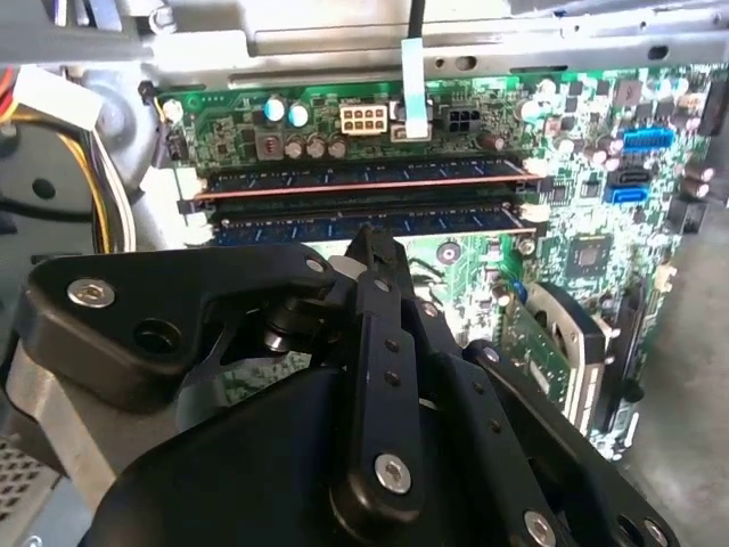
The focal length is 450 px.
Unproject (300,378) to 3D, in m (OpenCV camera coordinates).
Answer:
(-0.012, 0.019, 0.082)

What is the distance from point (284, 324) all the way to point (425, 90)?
129mm

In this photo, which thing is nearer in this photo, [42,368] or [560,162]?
[42,368]

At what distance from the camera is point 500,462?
0.07 m

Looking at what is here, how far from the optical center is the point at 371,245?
0.465 feet

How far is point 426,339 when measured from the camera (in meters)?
0.11

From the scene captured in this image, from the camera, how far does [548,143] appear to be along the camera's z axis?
0.661ft

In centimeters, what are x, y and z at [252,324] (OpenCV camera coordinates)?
(-2.6, 1.2, 10.4)

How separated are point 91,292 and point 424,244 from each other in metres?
0.17

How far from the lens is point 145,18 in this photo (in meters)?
0.17

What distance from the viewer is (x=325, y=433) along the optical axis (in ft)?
0.24

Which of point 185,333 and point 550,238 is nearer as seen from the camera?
point 185,333

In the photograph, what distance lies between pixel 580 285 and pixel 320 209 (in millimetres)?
142

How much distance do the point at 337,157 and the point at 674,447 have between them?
242mm

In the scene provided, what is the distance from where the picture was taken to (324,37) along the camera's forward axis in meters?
0.19

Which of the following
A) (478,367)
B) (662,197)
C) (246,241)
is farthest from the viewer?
(662,197)

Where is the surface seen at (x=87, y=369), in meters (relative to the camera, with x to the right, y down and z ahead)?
(-0.039, 0.014, 0.064)

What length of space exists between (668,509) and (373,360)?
0.902 ft

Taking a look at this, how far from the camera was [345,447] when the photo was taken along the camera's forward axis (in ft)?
0.21

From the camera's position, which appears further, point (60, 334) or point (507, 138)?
point (507, 138)

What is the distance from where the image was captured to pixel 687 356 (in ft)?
0.76

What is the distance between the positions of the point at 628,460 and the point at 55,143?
14.66 inches

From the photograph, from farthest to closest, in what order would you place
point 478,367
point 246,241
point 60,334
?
point 246,241 > point 478,367 > point 60,334
